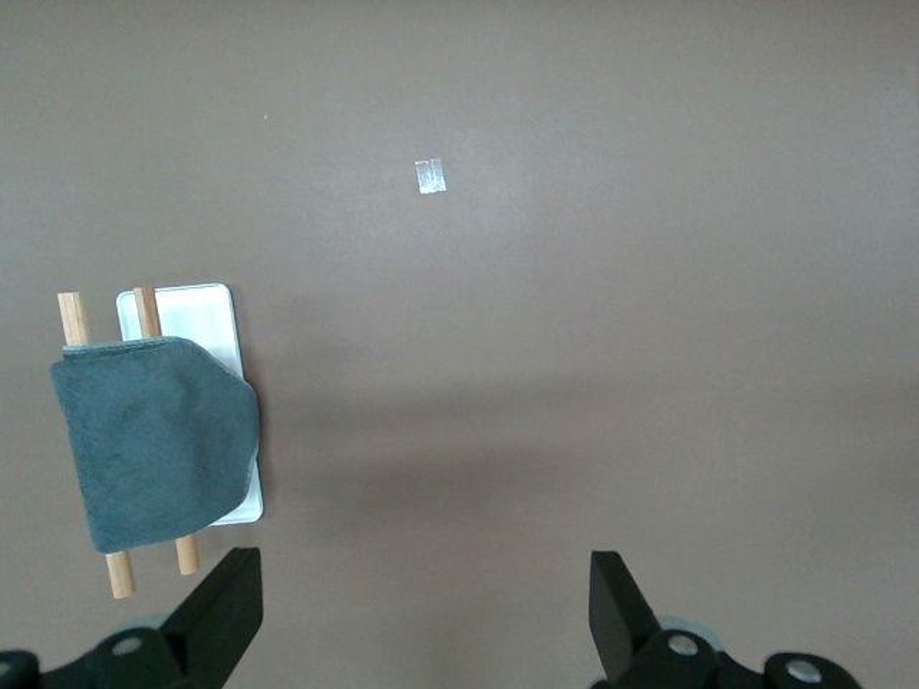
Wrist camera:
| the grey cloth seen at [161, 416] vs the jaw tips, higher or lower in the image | Higher |
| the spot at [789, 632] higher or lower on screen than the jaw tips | Lower |
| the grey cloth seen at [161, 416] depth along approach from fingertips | 27 centimetres |
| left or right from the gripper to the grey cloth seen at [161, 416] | Left |
